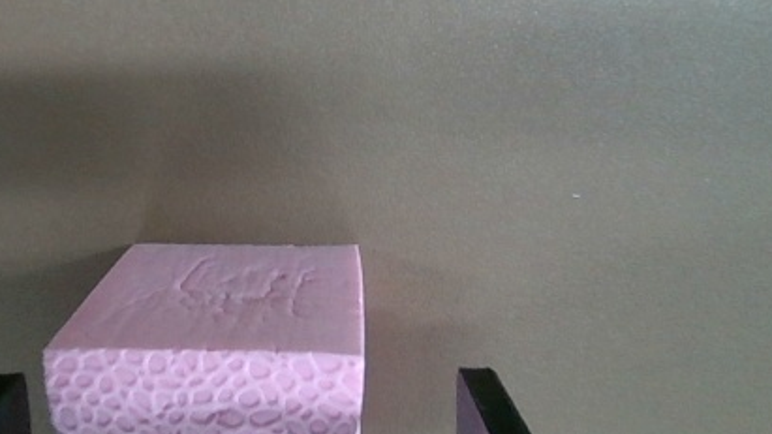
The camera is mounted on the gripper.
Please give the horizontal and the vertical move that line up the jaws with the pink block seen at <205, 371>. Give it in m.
Left by 0.005 m and up by 0.018 m
